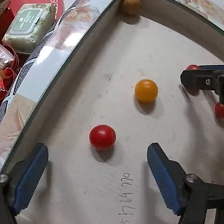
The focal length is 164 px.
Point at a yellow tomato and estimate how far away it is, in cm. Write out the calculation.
Location: (146, 90)
Opposite edges: (146, 79), (146, 103)
Size in the image = 103 − 79 = 24 px
Actual size ≈ 2.1 cm
Depth = focal length × actual size ÷ size in the image = 164 × 2.1 ÷ 24 = 14.4 cm
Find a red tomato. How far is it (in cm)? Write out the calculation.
Location: (102, 137)
Opposite edges: (88, 139), (116, 137)
Size in the image = √((116 − 88)² + (139 − 137)²) = 28 px
Actual size ≈ 2.1 cm
Depth = focal length × actual size ÷ size in the image = 164 × 2.1 ÷ 28 = 12.3 cm
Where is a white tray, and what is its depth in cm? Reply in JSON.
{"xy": [189, 32], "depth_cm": 18.6}
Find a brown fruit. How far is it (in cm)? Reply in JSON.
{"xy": [131, 5], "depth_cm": 17.0}
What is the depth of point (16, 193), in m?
0.065
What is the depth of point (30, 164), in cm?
8.7
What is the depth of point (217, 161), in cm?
13.3
